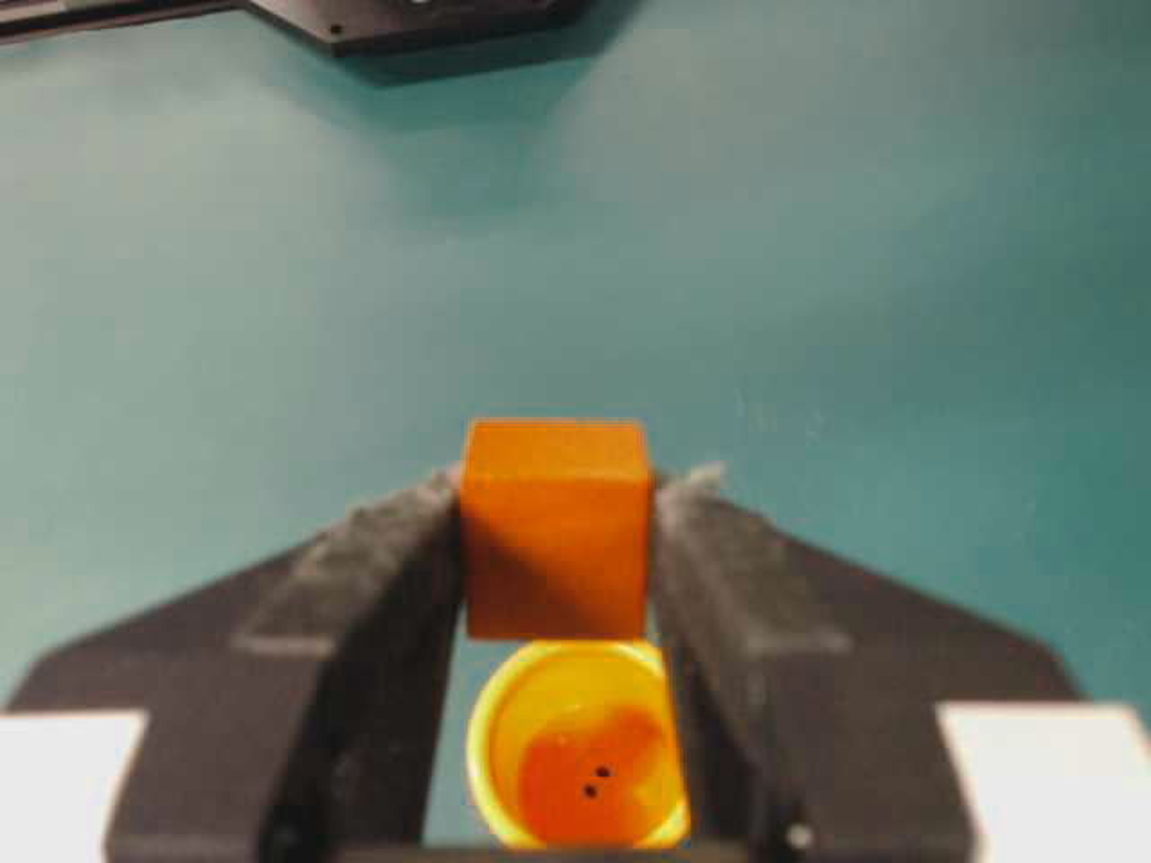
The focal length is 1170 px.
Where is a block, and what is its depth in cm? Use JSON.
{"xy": [553, 489], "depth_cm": 14.6}
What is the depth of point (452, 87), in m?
0.429
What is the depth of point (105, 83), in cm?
43.1
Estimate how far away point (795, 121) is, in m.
0.421
